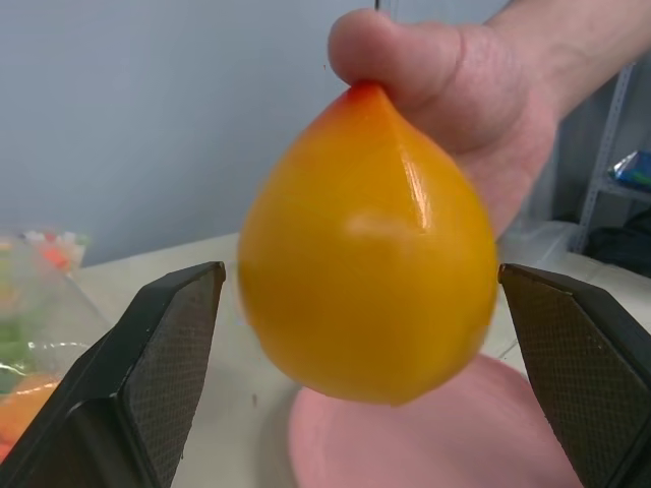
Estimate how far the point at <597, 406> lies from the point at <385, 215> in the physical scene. roughly 5.0 cm
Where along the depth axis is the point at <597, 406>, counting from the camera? roughly 6.7 cm
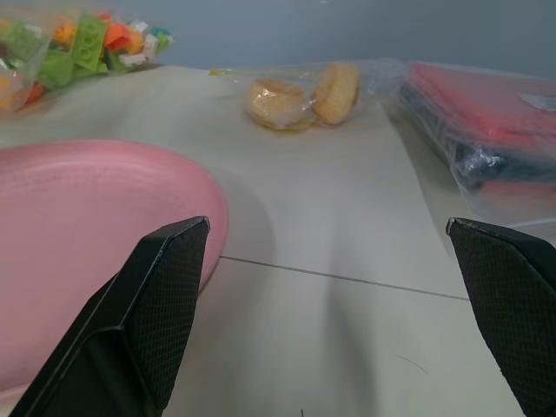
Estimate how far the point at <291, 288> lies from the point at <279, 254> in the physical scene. roughly 2.9 cm
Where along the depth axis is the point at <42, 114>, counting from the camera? roughly 36.2 cm
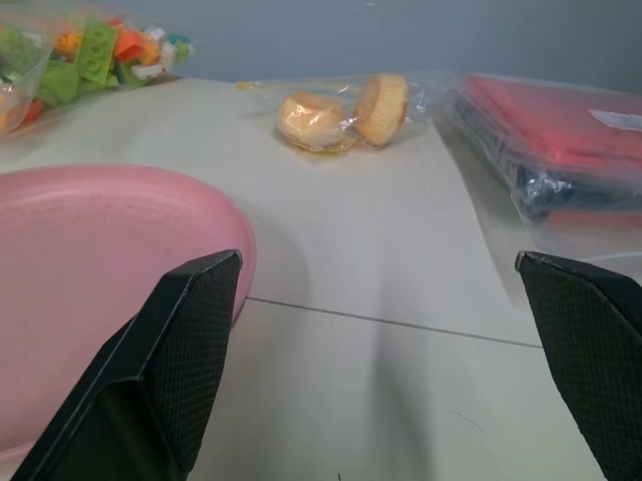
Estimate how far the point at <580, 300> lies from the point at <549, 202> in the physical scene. roughly 24.9 cm
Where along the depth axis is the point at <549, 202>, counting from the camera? roughly 28.9 cm
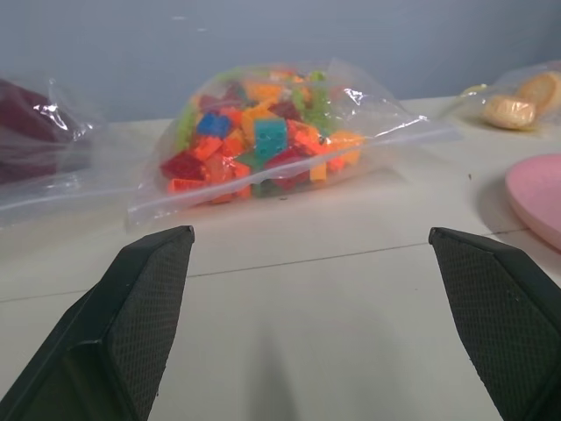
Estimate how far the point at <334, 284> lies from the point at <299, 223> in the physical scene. roughly 7.9 cm
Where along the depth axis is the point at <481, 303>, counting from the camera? roughly 7.7 cm
